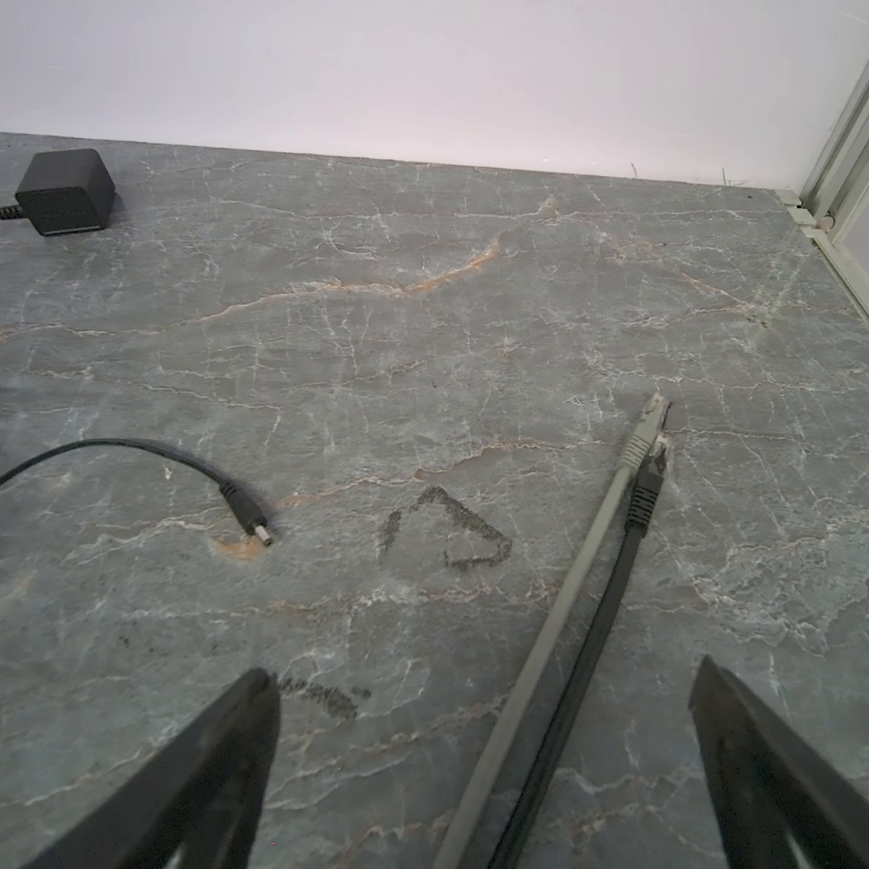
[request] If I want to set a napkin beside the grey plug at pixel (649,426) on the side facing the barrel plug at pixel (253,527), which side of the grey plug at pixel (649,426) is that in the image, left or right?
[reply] Left.
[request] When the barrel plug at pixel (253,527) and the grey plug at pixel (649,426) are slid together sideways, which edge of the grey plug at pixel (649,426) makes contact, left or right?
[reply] Left.
